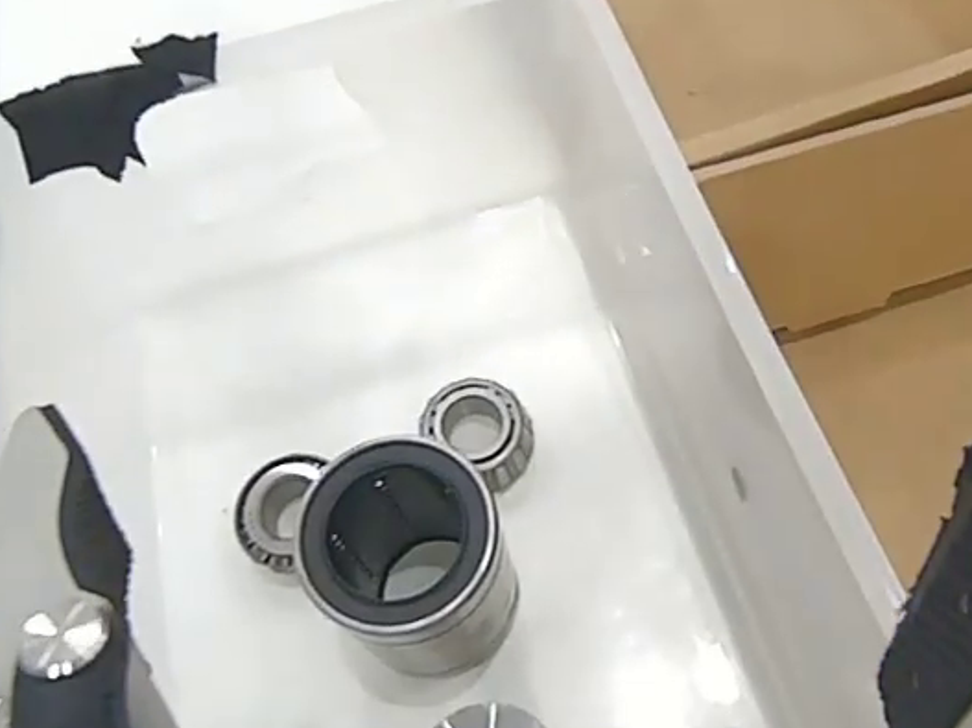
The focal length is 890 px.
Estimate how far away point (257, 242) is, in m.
0.325
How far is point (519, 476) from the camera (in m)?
0.292
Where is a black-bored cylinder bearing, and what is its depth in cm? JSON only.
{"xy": [404, 553], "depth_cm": 25.4}
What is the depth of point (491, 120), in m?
0.306
